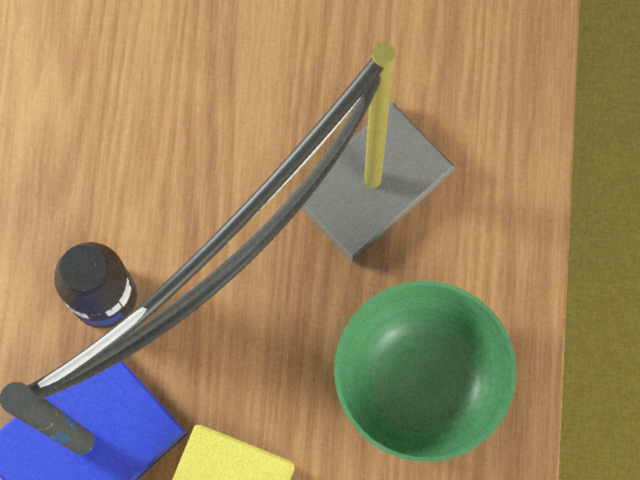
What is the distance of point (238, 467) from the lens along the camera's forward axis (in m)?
1.143

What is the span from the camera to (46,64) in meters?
1.237

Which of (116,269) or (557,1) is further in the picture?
(557,1)

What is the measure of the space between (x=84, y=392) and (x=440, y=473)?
0.248 metres

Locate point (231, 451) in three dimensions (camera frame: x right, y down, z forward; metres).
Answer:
(-0.059, 0.140, 1.146)

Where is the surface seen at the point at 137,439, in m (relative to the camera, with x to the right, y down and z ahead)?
(-0.123, 0.135, 1.165)

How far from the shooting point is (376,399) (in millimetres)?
1177

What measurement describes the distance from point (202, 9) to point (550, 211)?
28.8cm

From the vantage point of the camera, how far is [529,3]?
124.3 centimetres

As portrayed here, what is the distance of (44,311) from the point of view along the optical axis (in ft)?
3.934

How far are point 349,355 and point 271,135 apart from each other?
17.2cm

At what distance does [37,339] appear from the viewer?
47.05 inches

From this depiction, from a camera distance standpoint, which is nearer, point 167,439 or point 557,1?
point 167,439

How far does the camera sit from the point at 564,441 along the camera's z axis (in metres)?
1.985

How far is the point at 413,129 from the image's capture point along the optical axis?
3.965 ft

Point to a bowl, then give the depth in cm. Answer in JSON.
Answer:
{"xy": [425, 371], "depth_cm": 118.4}

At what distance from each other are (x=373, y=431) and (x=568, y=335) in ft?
2.935
